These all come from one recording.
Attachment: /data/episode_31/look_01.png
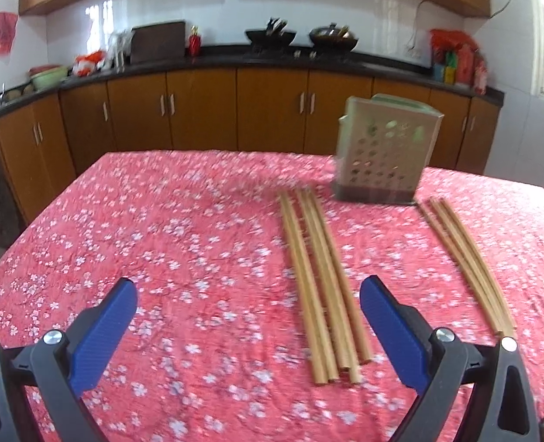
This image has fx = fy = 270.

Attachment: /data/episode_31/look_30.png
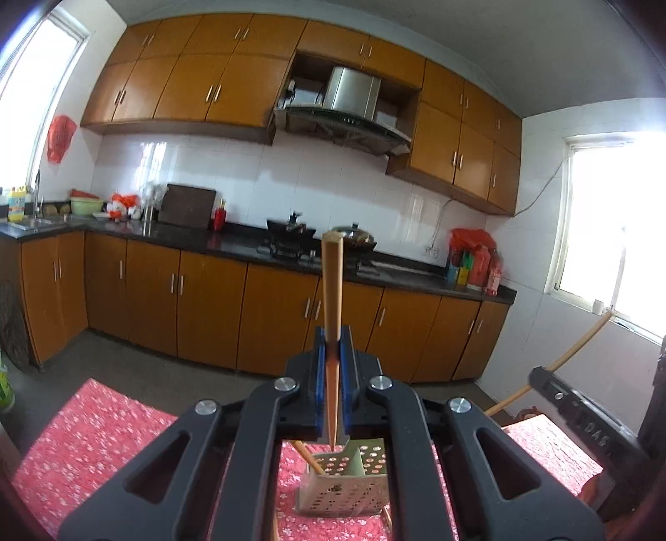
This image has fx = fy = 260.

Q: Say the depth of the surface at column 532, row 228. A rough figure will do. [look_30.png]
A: 1525 mm
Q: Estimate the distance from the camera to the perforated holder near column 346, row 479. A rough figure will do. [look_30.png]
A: 203 mm
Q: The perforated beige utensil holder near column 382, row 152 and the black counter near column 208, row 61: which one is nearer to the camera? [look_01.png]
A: The perforated beige utensil holder
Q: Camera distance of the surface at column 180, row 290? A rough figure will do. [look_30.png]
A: 1194 mm
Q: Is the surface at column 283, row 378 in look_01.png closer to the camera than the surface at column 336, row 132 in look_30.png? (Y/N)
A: Y
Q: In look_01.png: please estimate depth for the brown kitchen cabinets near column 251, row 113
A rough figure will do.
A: 1340 mm
